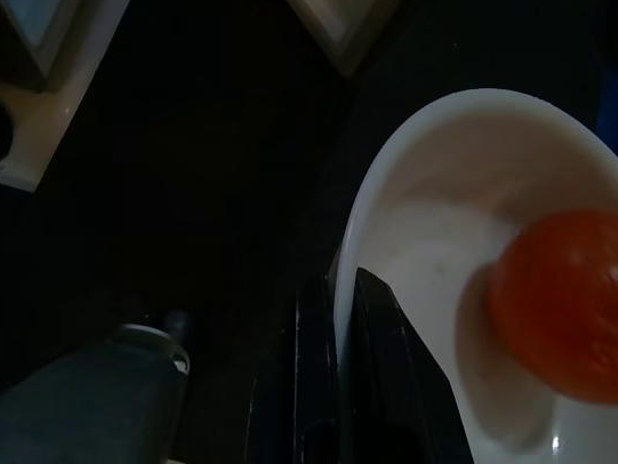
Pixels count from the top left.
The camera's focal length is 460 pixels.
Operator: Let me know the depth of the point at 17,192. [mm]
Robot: 600 mm
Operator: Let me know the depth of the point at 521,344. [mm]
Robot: 127 mm
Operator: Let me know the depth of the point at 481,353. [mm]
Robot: 144 mm
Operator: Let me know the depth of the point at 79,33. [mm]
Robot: 645 mm
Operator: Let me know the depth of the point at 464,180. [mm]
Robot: 140 mm
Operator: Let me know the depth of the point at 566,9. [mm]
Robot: 893 mm
